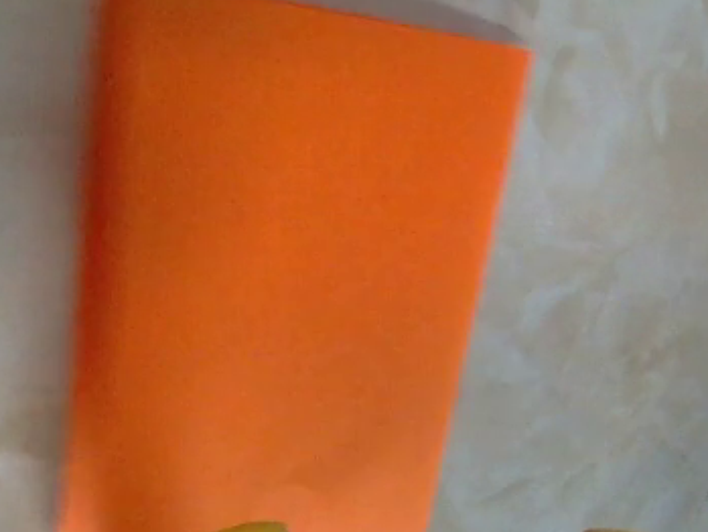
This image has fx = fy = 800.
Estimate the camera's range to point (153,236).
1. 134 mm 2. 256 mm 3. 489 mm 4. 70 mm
1.
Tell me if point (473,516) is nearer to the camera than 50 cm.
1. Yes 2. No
1.
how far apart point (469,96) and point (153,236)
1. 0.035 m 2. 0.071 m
2.
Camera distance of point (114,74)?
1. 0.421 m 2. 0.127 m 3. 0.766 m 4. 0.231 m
2.
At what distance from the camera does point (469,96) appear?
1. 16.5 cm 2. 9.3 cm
1.
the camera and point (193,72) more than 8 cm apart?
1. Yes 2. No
1.
